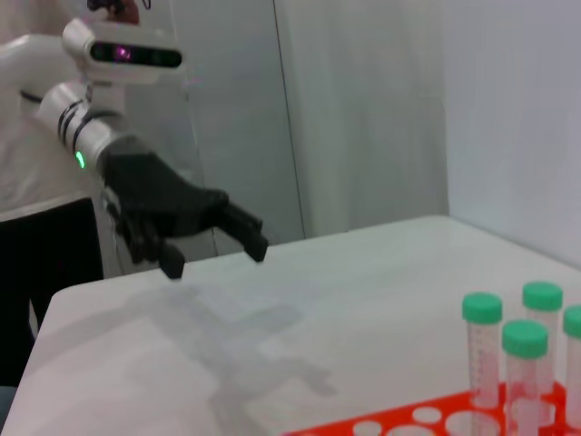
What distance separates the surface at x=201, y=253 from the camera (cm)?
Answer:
approx. 205.3 centimetres
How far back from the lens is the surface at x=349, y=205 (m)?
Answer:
approx. 1.461 metres
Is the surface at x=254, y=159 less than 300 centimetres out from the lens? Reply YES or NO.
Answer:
YES
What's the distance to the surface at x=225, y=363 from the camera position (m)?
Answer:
approx. 0.501 metres
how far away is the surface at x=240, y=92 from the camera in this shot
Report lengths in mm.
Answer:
approx. 1899 millimetres
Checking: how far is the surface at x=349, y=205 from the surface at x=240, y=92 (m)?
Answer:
approx. 0.683 metres
